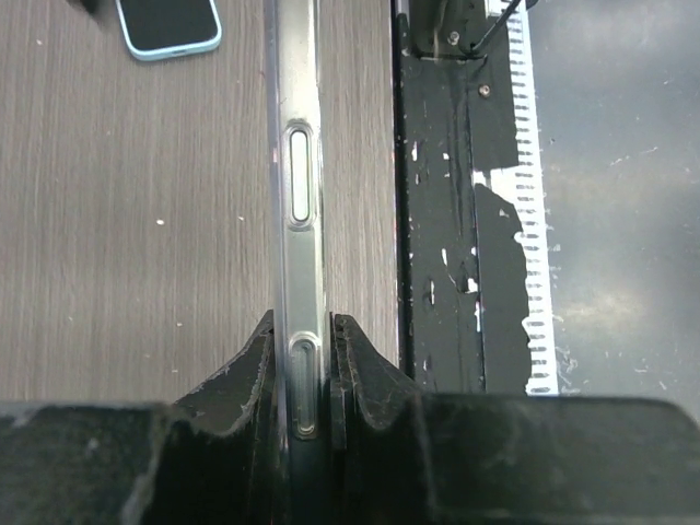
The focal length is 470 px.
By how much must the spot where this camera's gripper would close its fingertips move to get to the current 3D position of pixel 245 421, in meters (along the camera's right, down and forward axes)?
(-0.002, 0.004, -0.083)

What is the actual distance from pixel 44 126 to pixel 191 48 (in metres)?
0.13

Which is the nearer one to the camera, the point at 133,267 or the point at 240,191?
the point at 133,267

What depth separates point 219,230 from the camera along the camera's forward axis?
14.50 inches

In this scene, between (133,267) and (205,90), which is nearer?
(133,267)

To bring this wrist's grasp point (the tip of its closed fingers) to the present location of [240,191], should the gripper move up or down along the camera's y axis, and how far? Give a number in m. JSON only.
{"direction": "up", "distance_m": 0.076}

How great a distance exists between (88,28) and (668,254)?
21.48 inches

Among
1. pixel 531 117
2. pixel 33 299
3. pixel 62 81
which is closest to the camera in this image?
pixel 33 299

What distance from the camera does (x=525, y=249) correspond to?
423mm

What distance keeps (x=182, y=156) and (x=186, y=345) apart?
0.15m

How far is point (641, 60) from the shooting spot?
480 mm

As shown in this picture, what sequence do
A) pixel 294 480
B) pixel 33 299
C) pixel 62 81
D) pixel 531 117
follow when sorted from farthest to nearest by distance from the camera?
pixel 531 117 → pixel 62 81 → pixel 33 299 → pixel 294 480

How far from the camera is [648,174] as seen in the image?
1.516ft

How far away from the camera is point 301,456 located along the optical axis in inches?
3.54

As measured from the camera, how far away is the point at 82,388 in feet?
1.08

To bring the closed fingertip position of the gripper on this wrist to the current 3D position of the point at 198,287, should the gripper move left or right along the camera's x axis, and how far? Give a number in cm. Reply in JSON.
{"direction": "left", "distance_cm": 10.5}

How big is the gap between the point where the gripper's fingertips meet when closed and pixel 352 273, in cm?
24.0

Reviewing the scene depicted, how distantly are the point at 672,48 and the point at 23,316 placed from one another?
2.085 ft

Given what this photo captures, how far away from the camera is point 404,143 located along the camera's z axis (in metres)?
0.41

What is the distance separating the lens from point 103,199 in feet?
1.15

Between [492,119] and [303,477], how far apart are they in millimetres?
408

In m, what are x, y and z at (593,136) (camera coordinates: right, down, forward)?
(0.227, -0.118, 0.455)

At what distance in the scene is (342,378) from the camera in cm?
9.3

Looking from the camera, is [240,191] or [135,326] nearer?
[135,326]

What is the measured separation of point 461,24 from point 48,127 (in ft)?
1.19

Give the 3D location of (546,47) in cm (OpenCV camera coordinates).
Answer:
(18.6, -20.4, 45.9)

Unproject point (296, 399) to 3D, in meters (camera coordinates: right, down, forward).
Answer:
(-0.010, 0.026, 0.090)
